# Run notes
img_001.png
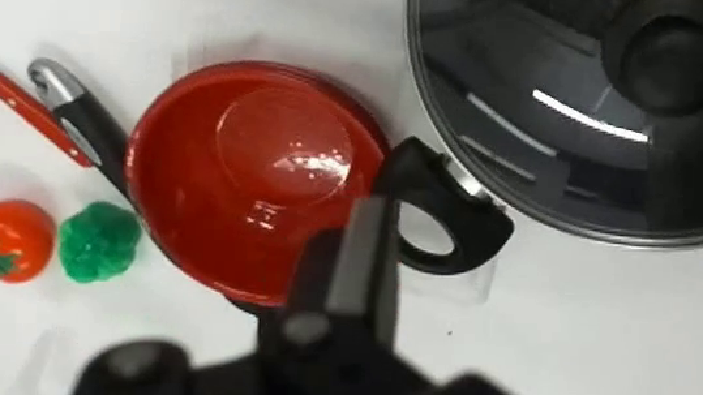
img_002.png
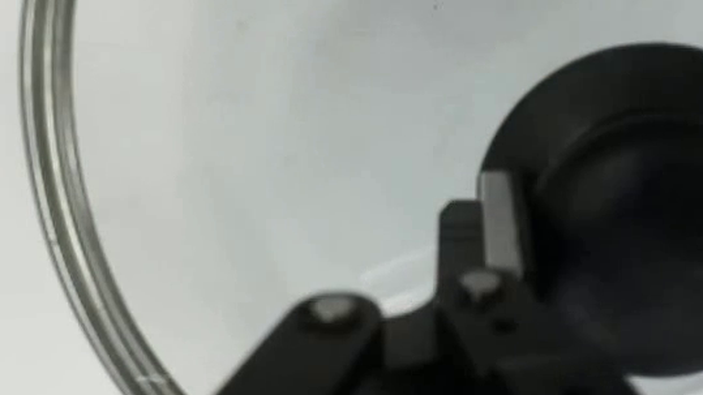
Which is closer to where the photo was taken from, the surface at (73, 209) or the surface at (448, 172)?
The surface at (73, 209)

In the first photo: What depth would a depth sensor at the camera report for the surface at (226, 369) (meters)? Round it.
0.12 meters

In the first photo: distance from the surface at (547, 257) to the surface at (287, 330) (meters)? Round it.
0.55 meters

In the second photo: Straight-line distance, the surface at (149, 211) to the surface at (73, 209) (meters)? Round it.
0.07 meters

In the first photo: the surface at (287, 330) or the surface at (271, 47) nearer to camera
The surface at (287, 330)

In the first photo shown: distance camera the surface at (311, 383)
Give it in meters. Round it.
0.11 meters

